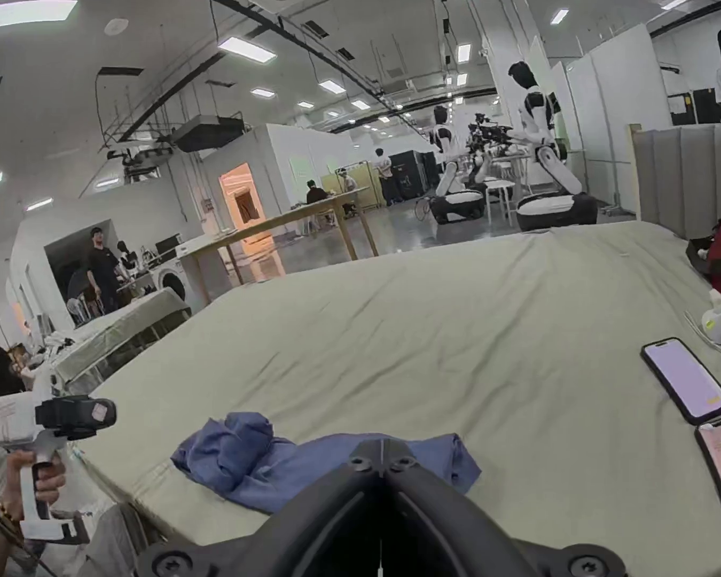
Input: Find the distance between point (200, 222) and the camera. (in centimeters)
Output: 729.0 centimeters.
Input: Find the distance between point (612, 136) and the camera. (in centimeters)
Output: 210.7 centimeters.
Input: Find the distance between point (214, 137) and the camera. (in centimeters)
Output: 627.5 centimeters.
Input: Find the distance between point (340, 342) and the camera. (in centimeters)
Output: 63.2 centimeters.
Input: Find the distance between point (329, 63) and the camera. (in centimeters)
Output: 525.5 centimeters.
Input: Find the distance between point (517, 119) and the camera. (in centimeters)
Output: 459.0 centimeters.
